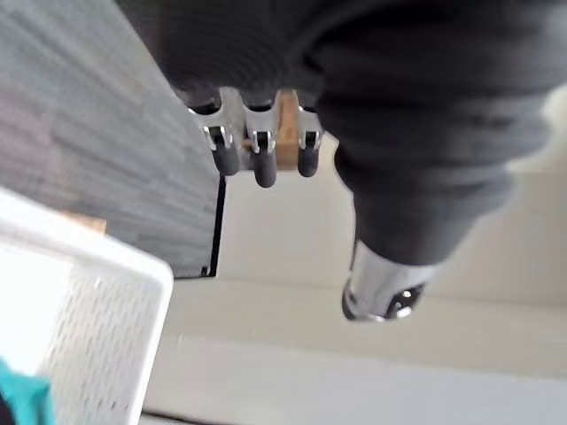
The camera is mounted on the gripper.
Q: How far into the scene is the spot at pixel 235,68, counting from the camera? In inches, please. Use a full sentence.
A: Along the camera's viewing axis, the spot at pixel 235,68 is 2.8 in out.
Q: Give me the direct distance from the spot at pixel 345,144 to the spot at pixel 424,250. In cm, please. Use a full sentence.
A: The distance separating the spot at pixel 345,144 and the spot at pixel 424,250 is roughly 3.0 cm.
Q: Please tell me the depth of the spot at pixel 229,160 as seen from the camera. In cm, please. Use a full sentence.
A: Relative to the camera, the spot at pixel 229,160 sits at a depth of 18.3 cm.
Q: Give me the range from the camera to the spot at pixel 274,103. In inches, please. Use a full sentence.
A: In this image, the depth of the spot at pixel 274,103 is roughly 5.2 in.
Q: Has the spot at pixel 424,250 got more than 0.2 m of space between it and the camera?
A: No
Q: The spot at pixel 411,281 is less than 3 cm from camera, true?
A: No
